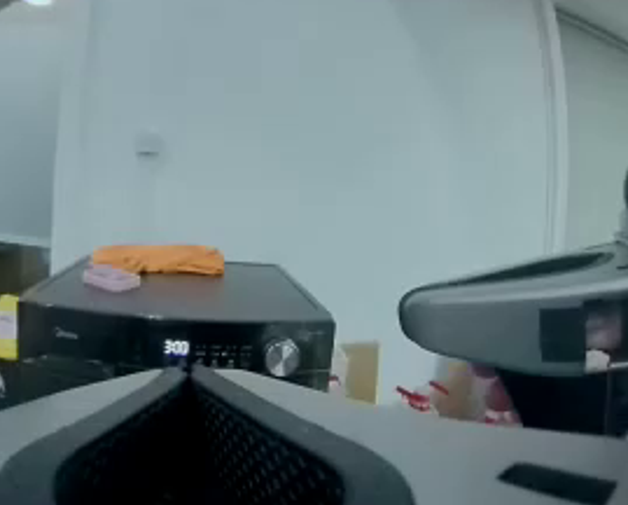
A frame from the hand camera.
the spot at pixel (486, 150) distance from viewpoint (meters): 1.61
point-to-point distance the spot at pixel (87, 199)–the spot at pixel (285, 50) (meters): 1.00
the spot at pixel (239, 139) z-depth (meters): 1.28
the spot at pixel (87, 199) or the spot at pixel (507, 258) farther away: spot at pixel (507, 258)
the spot at pixel (381, 1) depth estimate (meters): 1.36
further back: the spot at pixel (285, 50) or the spot at pixel (426, 384): spot at pixel (426, 384)
